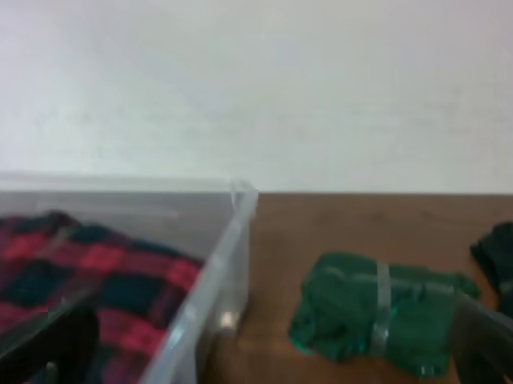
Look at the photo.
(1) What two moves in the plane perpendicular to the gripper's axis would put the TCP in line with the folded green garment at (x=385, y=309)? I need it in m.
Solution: 0.103 metres to the right, 0.162 metres down.
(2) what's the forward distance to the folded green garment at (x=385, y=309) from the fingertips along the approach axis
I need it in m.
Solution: Approx. 0.181 metres.
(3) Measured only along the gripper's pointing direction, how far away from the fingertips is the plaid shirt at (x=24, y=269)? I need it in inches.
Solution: Approx. 7.1 inches.
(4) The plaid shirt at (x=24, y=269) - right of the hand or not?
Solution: No.
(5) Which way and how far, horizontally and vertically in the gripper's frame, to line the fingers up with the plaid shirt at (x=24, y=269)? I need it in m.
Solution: 0.219 metres to the left, 0.119 metres down.
